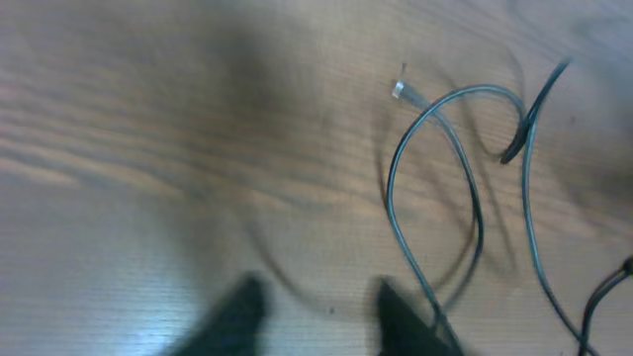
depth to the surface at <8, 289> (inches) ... 7
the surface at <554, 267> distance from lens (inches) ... 12
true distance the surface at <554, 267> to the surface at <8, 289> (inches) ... 17
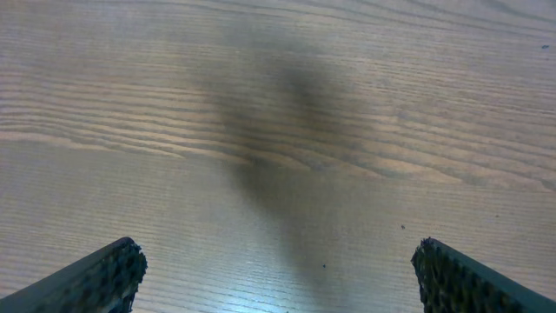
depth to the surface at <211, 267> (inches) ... 11
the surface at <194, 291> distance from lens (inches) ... 10
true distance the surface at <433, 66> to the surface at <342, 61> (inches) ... 4
